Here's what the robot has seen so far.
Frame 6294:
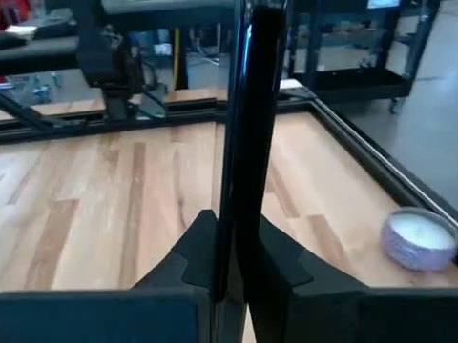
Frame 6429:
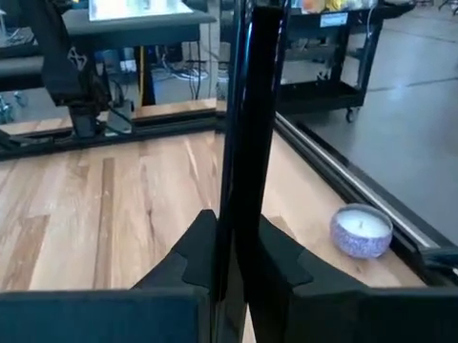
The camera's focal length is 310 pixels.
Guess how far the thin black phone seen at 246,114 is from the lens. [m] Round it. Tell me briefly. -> It's about 0.07 m away.
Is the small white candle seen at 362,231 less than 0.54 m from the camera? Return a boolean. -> true
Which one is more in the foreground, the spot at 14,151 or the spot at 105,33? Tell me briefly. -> I'd say the spot at 14,151.
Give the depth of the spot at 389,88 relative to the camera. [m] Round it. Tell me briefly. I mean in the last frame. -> Roughly 3.00 m from the viewpoint.
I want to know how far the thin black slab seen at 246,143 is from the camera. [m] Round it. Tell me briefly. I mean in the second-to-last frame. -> Depth: 0.07 m.
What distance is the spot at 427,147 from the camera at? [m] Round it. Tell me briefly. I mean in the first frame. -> Maybe 1.94 m.
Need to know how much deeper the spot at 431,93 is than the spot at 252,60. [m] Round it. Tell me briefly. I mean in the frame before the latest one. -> Roughly 2.49 m farther from the camera.
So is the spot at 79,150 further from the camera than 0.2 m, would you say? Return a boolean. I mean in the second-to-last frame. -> true
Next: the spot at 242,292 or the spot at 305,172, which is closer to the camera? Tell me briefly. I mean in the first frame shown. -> I'd say the spot at 242,292.
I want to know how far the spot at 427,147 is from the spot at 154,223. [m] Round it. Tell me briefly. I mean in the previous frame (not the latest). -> It comes to 2.02 m.
